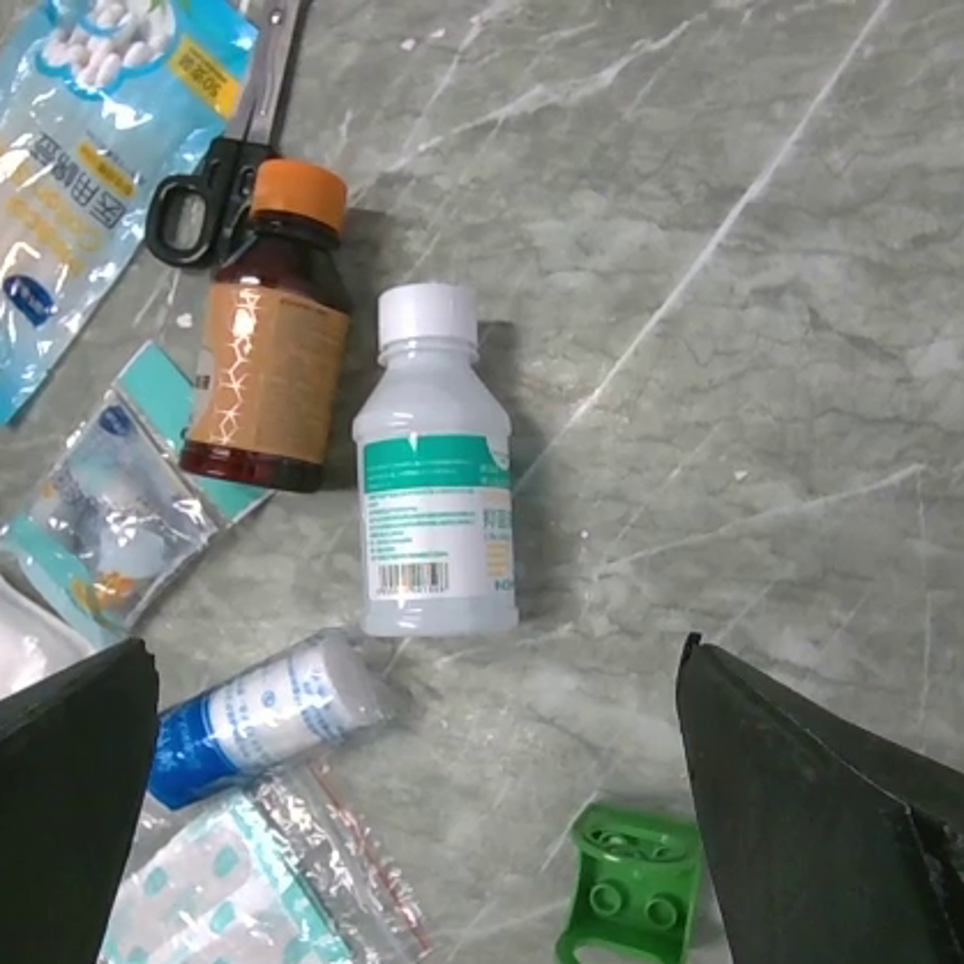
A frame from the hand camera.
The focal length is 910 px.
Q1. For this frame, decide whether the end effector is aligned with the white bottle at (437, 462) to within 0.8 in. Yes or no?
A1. no

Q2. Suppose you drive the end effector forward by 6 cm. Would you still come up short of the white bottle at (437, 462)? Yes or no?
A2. yes

